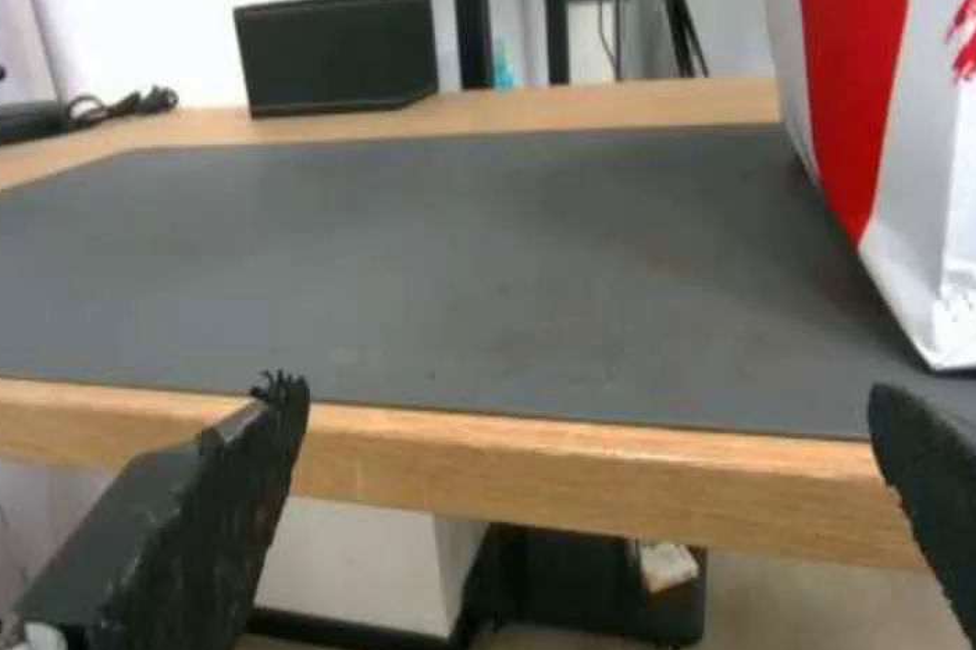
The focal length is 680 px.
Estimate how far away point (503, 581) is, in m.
1.306
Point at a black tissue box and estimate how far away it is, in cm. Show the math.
Pixel: (332, 52)
Edge pixels: (242, 62), (434, 45)
Span in pixels = sqrt((434 - 242)**2 + (62 - 45)**2) = 193 px
True span ~ 23.0 cm
Depth = focal length * true span / span in pixels = 680 * 23.0 / 193 = 81.0 cm
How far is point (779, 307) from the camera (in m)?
0.293
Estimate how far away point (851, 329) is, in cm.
27.1
